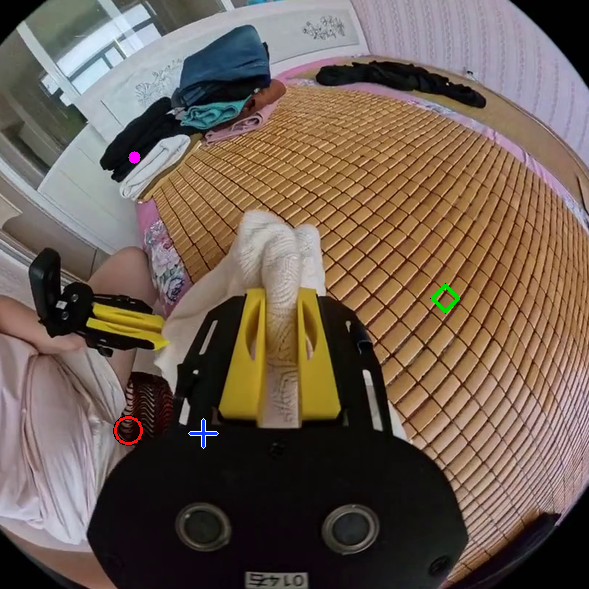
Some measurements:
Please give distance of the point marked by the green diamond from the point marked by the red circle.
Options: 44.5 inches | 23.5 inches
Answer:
23.5 inches
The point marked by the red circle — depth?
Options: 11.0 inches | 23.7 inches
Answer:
11.0 inches
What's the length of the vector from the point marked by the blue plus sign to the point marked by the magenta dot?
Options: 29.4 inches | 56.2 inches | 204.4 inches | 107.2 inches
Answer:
29.4 inches
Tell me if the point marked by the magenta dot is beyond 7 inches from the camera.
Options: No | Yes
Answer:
Yes
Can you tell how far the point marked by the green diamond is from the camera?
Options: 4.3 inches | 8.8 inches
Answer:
8.8 inches
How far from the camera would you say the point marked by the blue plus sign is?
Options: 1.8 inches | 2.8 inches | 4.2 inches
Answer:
1.8 inches
